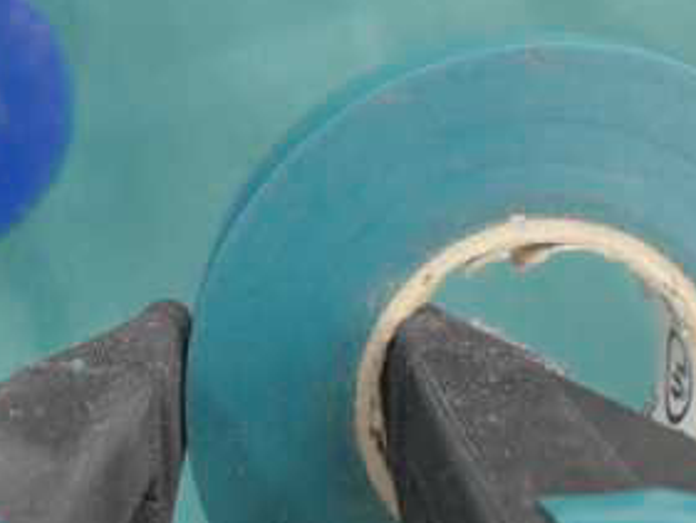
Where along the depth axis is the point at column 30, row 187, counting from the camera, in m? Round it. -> around 0.38 metres
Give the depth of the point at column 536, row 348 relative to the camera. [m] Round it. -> around 0.40 metres
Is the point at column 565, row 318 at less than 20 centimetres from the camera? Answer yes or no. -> no
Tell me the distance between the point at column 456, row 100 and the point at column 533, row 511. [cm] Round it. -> around 5 centimetres
